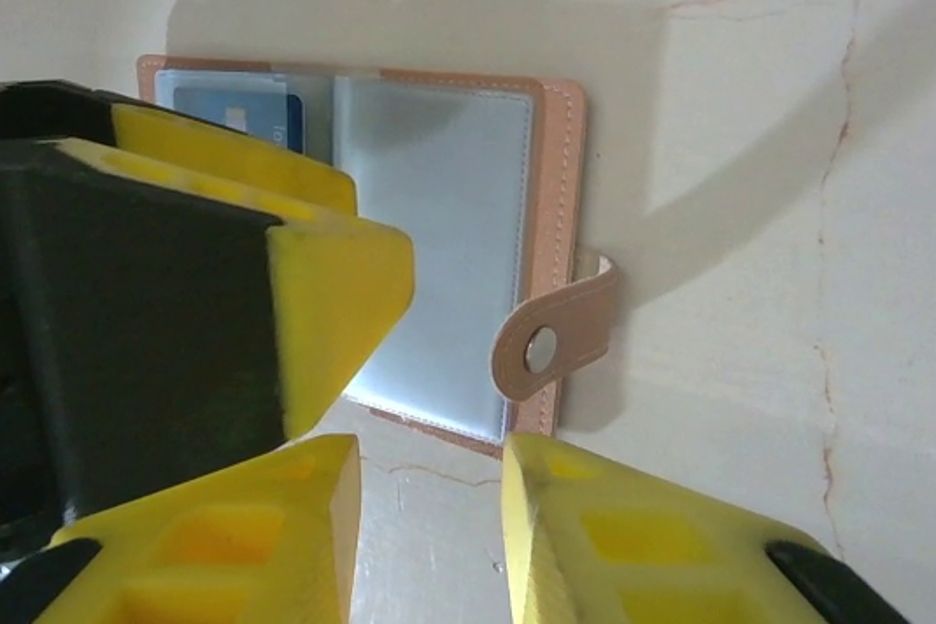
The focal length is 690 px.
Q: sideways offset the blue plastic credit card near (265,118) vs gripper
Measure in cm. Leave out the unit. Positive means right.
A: -4.9
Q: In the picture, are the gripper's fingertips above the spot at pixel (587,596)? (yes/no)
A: Yes.
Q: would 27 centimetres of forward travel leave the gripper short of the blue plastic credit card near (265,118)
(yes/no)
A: No.
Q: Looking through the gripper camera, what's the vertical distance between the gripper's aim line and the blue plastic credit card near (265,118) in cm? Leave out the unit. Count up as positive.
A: 0.8
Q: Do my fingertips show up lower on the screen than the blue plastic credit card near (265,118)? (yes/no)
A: Yes.
